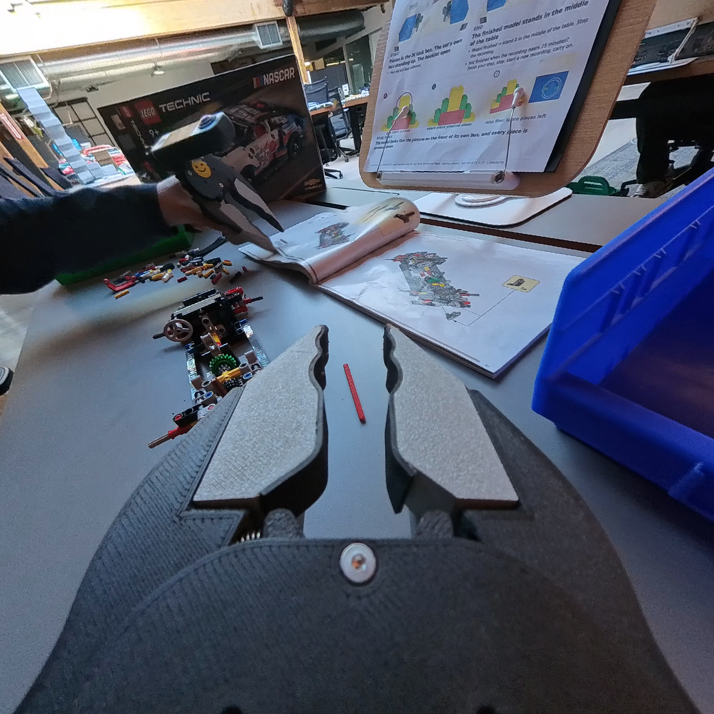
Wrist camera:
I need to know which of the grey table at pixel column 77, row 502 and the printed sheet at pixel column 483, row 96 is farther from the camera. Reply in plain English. Looks like the printed sheet.
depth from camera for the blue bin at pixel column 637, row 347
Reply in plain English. I'd estimate 21.5 cm.
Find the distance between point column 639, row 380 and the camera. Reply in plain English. Estimated at 19.6 cm.
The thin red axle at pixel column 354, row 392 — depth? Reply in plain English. That's 23.6 cm.
